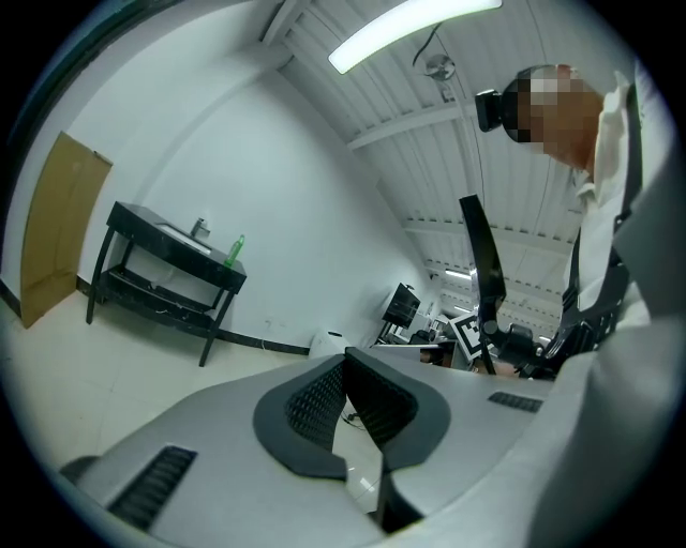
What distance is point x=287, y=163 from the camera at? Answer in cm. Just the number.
142.8
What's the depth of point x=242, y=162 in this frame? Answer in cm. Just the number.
116.6
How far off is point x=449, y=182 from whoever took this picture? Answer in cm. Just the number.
170.6
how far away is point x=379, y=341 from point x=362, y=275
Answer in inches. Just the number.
56.7
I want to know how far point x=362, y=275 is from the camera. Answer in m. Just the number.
2.532
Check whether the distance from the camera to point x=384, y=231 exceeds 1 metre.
yes
